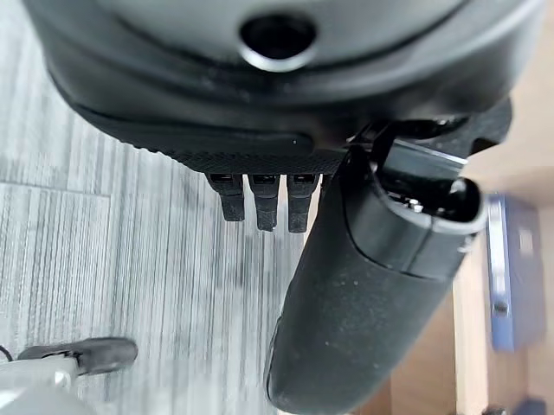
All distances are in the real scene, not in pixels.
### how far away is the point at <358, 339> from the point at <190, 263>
24.1 in

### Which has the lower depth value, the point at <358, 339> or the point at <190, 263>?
the point at <358, 339>

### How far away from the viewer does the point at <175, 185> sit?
24.1 in

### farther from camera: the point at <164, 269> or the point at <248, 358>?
the point at <248, 358>

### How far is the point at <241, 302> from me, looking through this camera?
26.7 in

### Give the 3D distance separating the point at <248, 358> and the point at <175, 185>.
18.4 in

